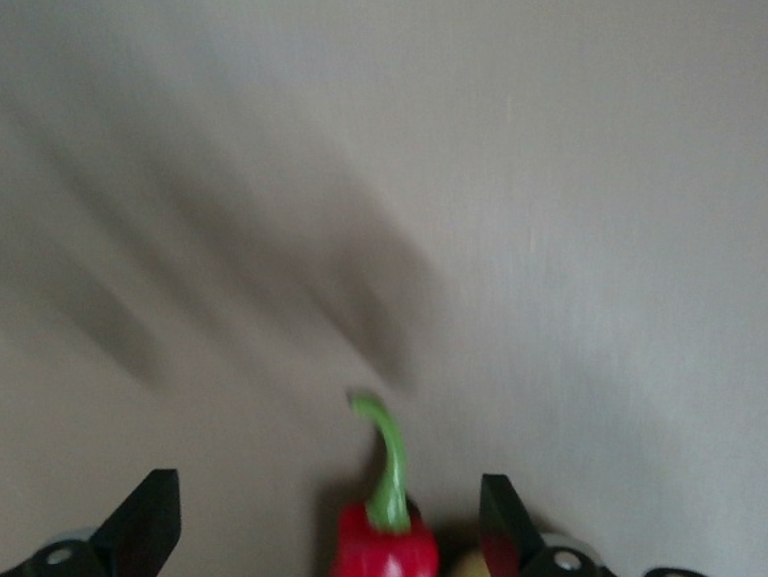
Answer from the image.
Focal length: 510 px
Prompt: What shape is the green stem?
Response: It is long and curved, bending over to the left at the top like a hook.

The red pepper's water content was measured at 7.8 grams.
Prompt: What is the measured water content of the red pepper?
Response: 7.8 grams

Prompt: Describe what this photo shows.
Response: A red pepper with a green stem sits at the bottom edge of the view, between two black gripper fingers, with a bit of something tan beside it. Behind it is a plain greyish surface with soft, blurry shadows across the left side.

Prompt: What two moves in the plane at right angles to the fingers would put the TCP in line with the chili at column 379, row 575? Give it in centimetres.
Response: 1.6 to the right, 4.0 down

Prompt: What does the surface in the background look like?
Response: A plain, smooth greyish-beige surface

